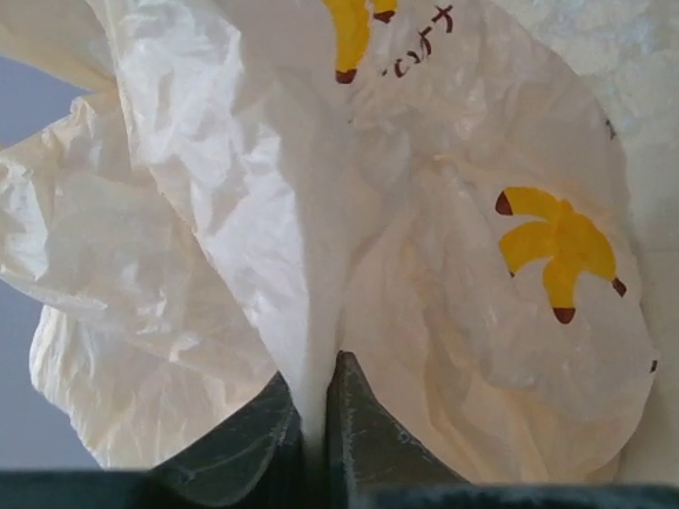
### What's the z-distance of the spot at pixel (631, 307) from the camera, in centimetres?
21.6 centimetres

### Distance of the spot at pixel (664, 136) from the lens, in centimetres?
28.3 centimetres

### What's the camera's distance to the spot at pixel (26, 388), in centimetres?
65.5 centimetres

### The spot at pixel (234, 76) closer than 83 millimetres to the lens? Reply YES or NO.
NO

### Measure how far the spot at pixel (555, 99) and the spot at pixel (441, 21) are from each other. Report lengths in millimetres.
55 millimetres

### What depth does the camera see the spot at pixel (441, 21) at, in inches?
7.1 inches

